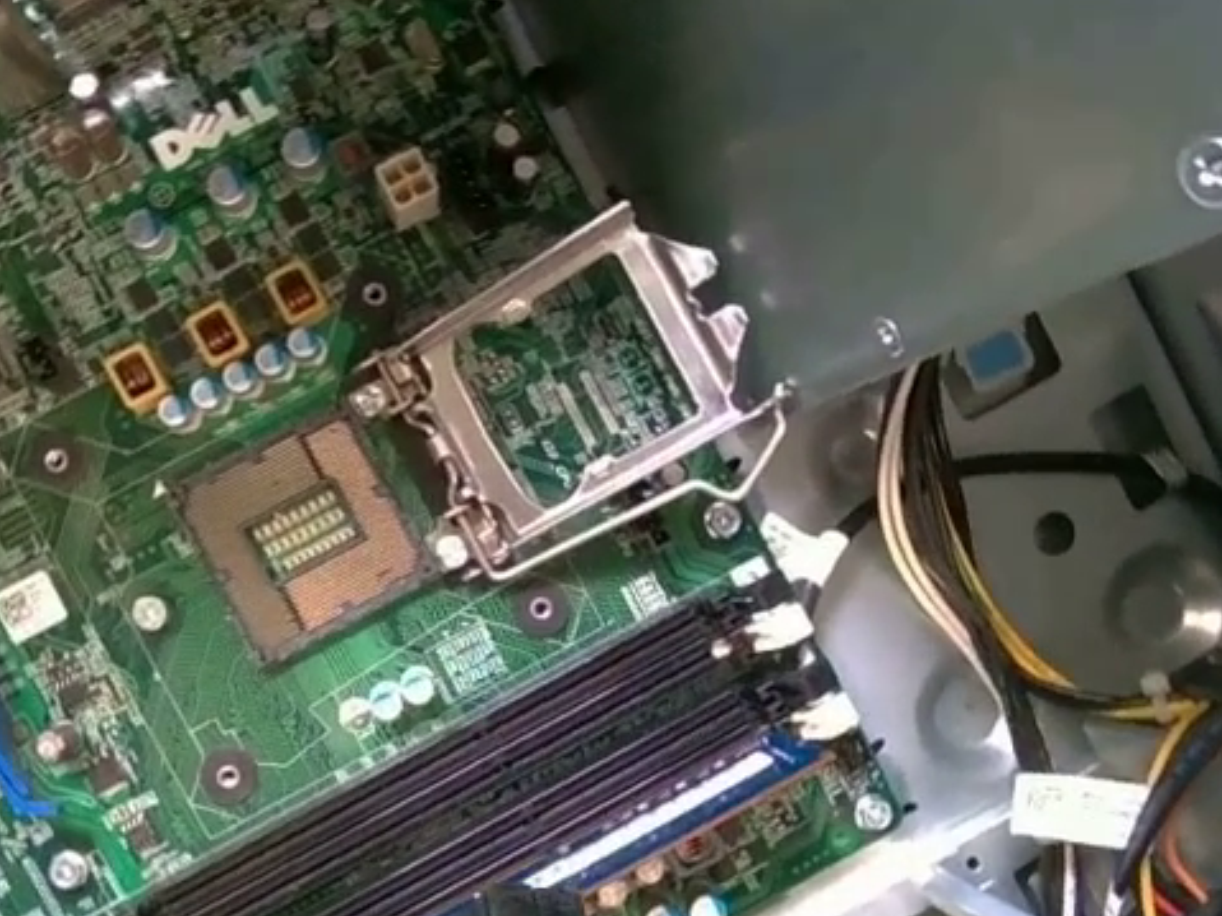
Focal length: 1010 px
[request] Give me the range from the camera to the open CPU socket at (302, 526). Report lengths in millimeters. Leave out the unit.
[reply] 213
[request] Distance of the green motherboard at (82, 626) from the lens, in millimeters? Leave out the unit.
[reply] 212
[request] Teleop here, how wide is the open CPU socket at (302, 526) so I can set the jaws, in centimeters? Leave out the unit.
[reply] 3.9
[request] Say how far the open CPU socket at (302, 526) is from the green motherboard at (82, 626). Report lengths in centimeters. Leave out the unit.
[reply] 5.1
